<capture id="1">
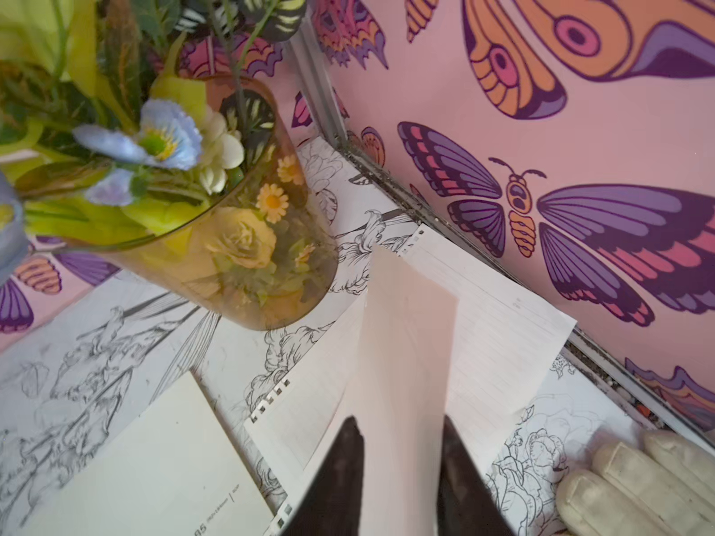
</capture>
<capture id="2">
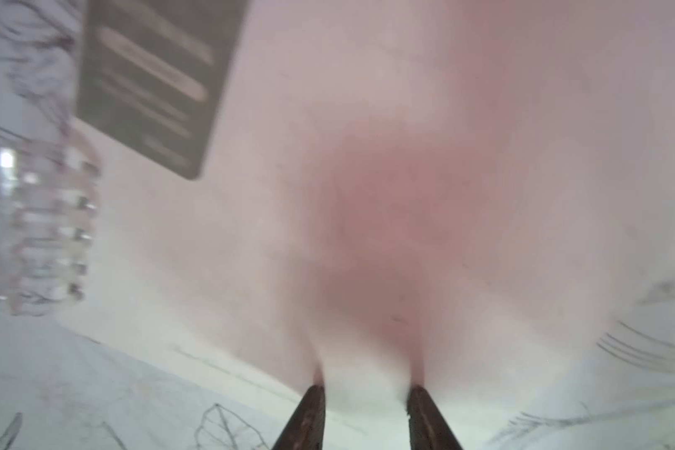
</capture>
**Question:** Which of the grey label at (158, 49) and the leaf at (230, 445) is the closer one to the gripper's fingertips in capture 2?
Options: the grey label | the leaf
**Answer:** the leaf

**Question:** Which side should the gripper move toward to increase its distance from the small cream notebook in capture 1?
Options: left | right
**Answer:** right

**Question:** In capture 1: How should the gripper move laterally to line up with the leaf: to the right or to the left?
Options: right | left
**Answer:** left

